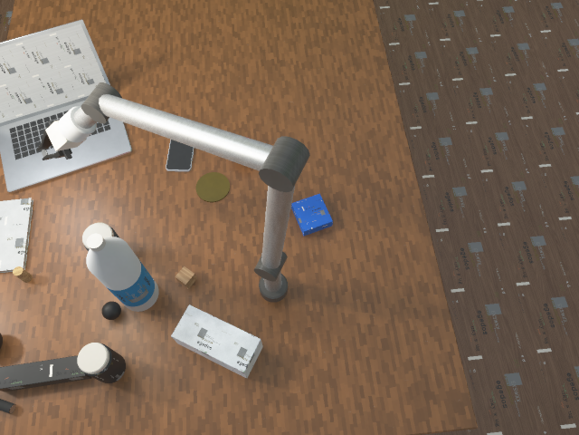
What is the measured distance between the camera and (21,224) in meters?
1.30

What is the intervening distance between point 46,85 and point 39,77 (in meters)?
0.03

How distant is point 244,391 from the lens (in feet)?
3.68

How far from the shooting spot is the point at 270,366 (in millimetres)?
1144

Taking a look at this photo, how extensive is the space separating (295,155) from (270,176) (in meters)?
0.04

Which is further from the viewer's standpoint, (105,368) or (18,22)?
(18,22)

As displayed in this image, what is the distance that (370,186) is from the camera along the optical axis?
134.9 cm

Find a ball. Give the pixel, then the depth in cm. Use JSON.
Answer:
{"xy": [111, 310], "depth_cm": 116.4}

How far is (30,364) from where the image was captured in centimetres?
111.5

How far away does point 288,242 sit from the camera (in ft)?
4.20

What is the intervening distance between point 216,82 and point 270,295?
68.9cm

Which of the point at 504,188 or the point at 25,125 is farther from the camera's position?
the point at 504,188

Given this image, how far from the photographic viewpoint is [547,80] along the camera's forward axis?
2633mm

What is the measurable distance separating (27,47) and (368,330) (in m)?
1.14

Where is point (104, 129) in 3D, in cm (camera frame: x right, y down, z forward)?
(-51.7, -24.6, 142.7)

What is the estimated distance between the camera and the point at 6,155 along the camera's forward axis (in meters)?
1.39

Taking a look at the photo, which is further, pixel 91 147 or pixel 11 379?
pixel 91 147

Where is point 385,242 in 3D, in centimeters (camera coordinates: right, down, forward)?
(24.1, 6.2, 127.6)
